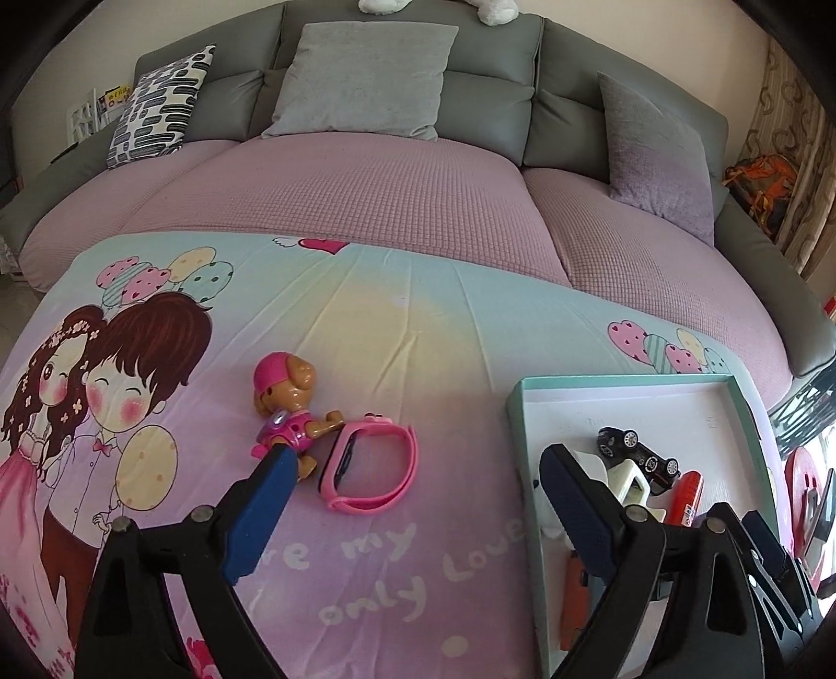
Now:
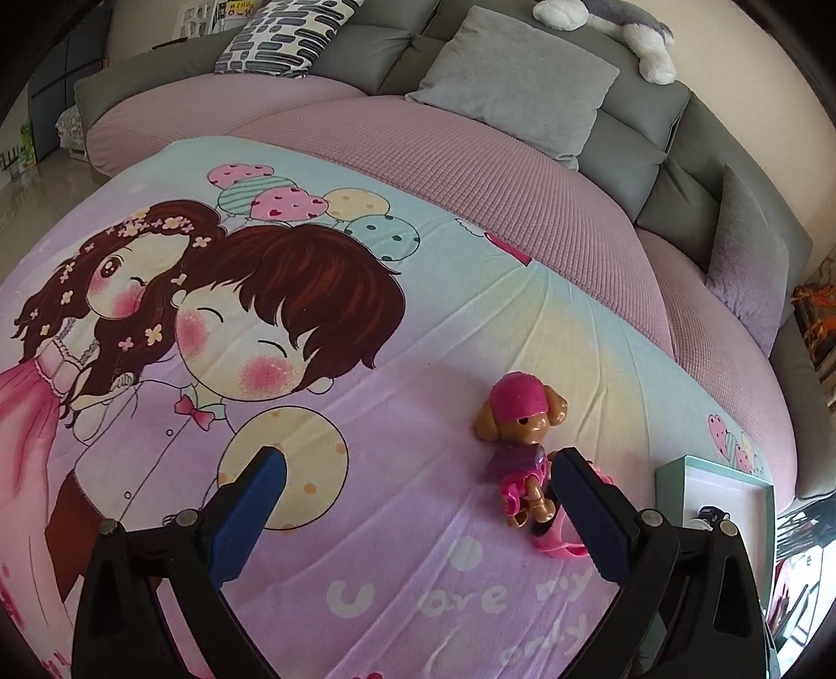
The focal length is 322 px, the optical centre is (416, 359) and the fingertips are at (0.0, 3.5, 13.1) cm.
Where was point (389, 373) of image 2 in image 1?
[197, 385]
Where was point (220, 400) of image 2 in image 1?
[113, 435]
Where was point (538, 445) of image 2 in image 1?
[288, 409]
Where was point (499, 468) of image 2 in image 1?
[261, 435]
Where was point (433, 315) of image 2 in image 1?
[233, 330]
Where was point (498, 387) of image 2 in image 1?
[256, 371]
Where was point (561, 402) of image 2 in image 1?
[301, 366]
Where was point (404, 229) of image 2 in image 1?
[222, 269]
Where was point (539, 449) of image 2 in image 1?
[282, 413]
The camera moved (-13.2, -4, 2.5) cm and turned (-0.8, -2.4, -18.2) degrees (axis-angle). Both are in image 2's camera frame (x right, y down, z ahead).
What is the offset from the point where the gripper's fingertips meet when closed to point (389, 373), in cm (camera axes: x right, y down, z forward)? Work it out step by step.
Same point in image 1: (197, 385)
Lens distortion: too large to triangulate
Depth ≈ 17.4 cm
Right of the camera = (x - centre x) × depth / focal length = (389 - 416) × 17.4 / 322 = -1.5 cm
Down from the camera = (y - centre y) × depth / focal length = (373 - 359) × 17.4 / 322 = 0.8 cm
Offset = (right, down, depth) - fingertips = (-1.5, 0.8, 17.4) - (0.0, 3.5, 13.1) = (-1.5, -2.7, 4.3) cm
Would closing now pinch that exact spot? no
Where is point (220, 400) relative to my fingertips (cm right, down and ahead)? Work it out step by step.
Same point in image 1: (113, 435)
Lens distortion: too large to triangulate
Depth ≈ 14.3 cm
Right of the camera ≈ -10.1 cm
Down from the camera ≈ 2.1 cm
Offset = (right, down, depth) - fingertips = (-10.1, 2.1, 14.3) - (0.0, 3.5, 13.1) = (-10.1, -1.4, 1.2) cm
Would closing now pinch that exact spot? no
